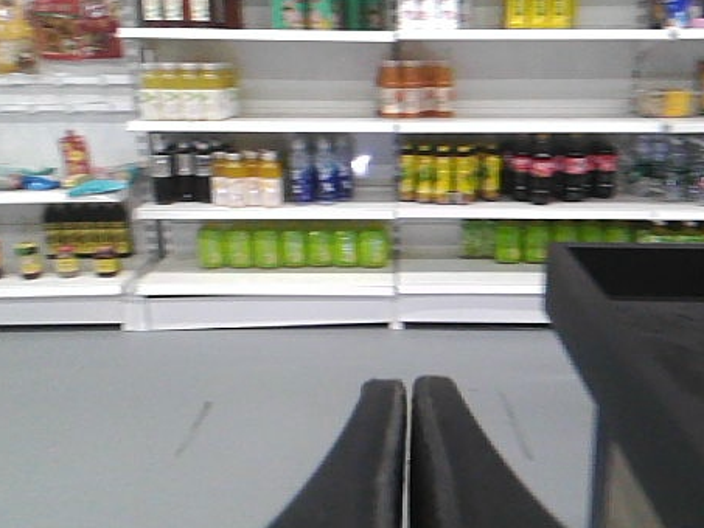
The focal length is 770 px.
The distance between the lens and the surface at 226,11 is 8.4 feet.
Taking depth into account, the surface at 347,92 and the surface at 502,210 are 2.4 feet apart.
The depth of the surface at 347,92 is 9.1 feet.
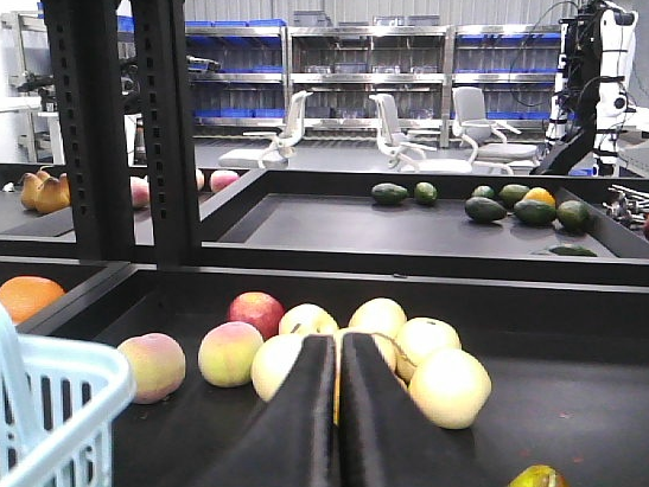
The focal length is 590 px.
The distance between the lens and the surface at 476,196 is 4.9 feet.
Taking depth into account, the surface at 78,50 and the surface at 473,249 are 2.6 feet apart.
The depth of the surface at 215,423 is 2.1 feet.
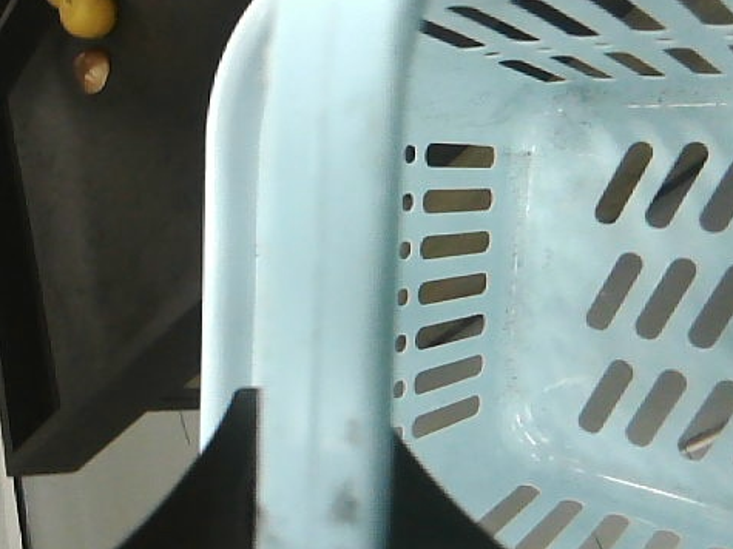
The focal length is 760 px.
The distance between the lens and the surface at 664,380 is 1.0 feet.
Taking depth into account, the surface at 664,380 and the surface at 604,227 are 0.2 feet apart.
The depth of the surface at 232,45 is 0.6 feet.
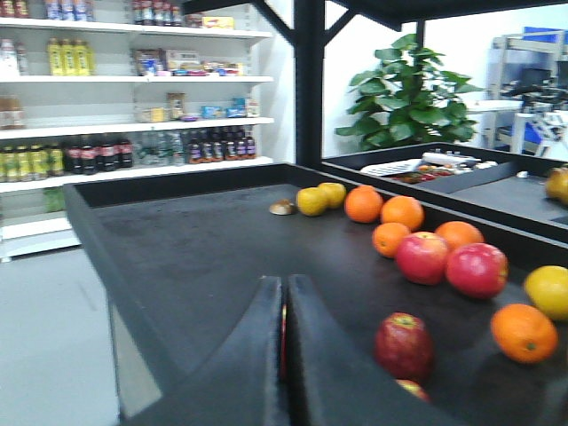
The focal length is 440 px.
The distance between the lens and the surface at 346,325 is 2.2 feet.
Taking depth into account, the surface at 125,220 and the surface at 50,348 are 3.0 feet apart.
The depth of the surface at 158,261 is 2.9 feet.
